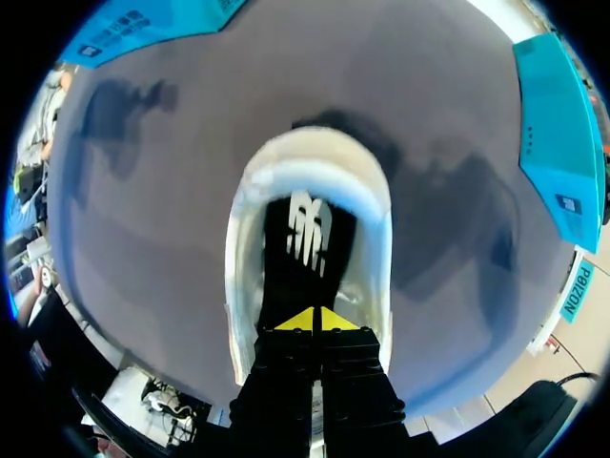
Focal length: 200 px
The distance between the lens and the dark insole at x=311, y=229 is 125 mm.
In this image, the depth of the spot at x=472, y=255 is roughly 192 mm.
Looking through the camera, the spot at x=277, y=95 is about 140 mm away.
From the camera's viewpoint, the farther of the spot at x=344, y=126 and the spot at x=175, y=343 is the spot at x=175, y=343.
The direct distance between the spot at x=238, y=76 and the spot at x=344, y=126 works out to 111 mm.
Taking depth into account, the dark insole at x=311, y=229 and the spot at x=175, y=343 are 290 mm apart.
